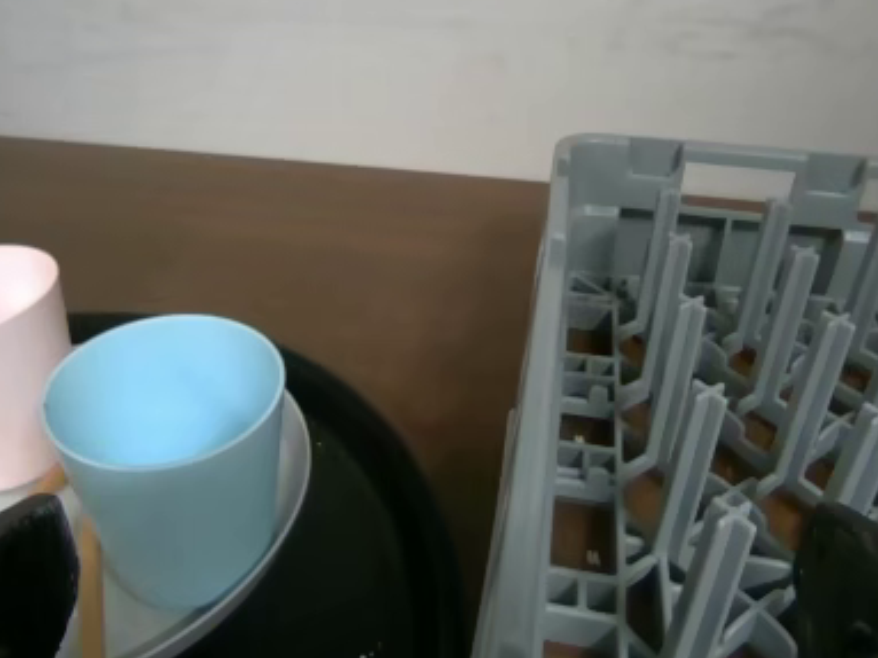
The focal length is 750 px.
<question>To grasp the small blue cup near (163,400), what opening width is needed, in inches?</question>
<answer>2.6</answer>
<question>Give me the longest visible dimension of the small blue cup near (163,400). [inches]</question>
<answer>3.9</answer>
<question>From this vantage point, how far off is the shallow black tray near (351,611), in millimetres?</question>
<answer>268</answer>
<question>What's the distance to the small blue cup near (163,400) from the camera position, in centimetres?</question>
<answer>27.9</answer>
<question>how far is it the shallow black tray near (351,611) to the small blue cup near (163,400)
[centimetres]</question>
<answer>10.4</answer>
